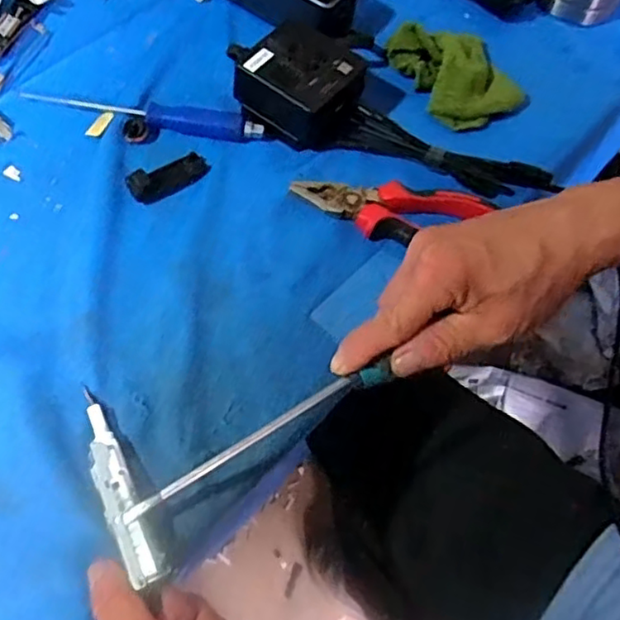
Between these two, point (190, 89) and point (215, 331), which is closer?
point (215, 331)

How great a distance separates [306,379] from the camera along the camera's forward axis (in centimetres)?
40.5

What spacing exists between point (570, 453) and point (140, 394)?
2.837 ft

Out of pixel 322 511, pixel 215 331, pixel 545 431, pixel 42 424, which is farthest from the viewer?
pixel 545 431

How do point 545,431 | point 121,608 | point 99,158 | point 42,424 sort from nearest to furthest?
point 121,608
point 42,424
point 99,158
point 545,431

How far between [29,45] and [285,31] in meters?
0.213

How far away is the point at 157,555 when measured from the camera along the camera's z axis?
13.27 inches

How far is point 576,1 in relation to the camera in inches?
22.31

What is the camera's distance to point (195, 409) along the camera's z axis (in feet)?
1.272

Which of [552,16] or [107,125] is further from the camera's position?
[552,16]

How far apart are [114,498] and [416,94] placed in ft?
1.250

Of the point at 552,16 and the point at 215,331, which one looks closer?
the point at 215,331

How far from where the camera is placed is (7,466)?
360 mm

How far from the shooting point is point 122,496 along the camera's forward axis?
1.140 ft

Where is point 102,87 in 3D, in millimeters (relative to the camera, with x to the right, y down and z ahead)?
(-164, -176, 488)

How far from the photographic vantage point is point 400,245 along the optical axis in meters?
0.454

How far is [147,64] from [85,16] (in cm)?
8.4

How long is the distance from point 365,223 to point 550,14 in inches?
12.10

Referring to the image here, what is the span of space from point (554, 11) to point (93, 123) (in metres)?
0.427

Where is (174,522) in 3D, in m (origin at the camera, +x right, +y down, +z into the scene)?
(-0.076, 0.118, 0.359)

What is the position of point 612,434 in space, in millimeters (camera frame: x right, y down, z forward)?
(492, 201, 1065)

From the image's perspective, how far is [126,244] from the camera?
0.434 m

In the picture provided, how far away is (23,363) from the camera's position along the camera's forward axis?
38.6 centimetres
